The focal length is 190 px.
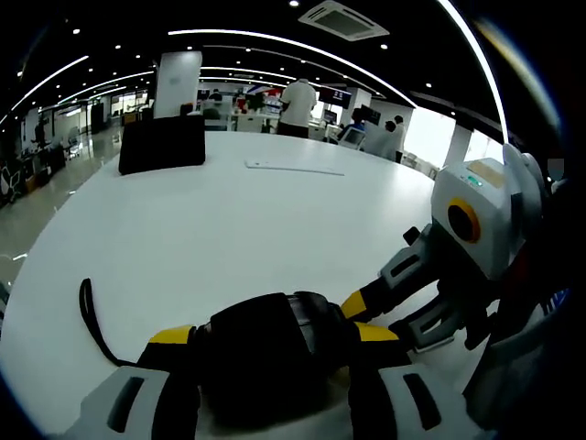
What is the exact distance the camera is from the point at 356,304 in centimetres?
14.1

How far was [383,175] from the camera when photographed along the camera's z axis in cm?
68.8

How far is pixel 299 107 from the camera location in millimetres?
2306

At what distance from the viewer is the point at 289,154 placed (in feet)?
2.00

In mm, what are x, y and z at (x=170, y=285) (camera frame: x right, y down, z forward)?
(-108, 52, 162)

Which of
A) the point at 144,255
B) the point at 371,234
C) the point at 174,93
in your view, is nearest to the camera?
the point at 144,255

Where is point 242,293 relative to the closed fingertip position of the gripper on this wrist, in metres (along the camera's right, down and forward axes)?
(-0.041, 0.000, 0.060)

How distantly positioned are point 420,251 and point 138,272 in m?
0.27

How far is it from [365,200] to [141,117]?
19.850 ft

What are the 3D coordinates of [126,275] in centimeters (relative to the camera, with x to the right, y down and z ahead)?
(-16.3, 4.6, 15.3)

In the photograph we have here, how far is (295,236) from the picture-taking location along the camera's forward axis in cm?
26.0

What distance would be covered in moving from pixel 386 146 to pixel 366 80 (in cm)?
464.9

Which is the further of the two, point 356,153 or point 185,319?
point 356,153

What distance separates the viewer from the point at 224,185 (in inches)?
13.57

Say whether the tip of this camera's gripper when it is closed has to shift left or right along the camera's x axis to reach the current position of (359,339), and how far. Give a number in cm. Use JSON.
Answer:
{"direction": "right", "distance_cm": 3.4}

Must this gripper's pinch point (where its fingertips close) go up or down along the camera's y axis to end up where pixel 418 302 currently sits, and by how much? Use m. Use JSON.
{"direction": "down", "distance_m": 0.034}

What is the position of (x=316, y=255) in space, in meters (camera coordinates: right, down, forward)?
(0.042, 0.030, 0.237)

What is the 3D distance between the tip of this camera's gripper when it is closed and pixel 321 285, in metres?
0.09

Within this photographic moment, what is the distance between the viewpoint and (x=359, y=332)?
86 millimetres

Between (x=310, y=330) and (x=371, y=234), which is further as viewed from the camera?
(x=371, y=234)

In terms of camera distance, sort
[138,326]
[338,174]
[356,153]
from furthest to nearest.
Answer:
[356,153], [338,174], [138,326]

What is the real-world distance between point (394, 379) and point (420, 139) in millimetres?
6458

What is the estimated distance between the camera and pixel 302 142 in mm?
854

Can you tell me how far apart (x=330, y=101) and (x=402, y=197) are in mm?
3512

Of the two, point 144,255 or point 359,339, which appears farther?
point 144,255

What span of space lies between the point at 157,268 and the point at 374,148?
1.88 metres

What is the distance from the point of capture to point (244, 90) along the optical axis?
17.454ft
